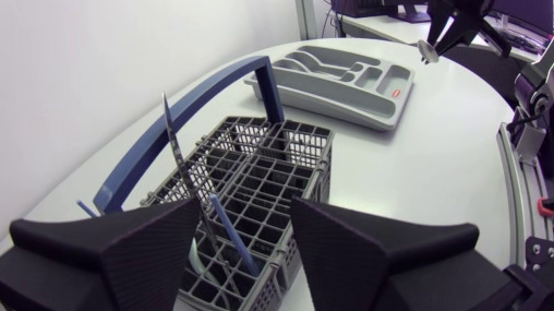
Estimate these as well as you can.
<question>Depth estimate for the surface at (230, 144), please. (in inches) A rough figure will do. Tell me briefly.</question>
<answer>From where the picture was taken, the surface at (230, 144) is about 11 inches away.</answer>
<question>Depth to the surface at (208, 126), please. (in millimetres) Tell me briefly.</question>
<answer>From the viewpoint of this photo, the surface at (208, 126) is 542 millimetres away.</answer>
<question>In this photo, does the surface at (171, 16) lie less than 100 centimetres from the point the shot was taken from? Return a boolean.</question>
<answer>true</answer>
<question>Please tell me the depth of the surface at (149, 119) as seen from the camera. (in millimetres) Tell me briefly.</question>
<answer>Looking through the camera, the surface at (149, 119) is about 611 millimetres away.</answer>
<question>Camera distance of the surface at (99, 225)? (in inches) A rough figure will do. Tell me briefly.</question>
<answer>Looking through the camera, the surface at (99, 225) is about 2 inches away.</answer>
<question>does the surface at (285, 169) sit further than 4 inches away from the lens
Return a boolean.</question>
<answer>true</answer>
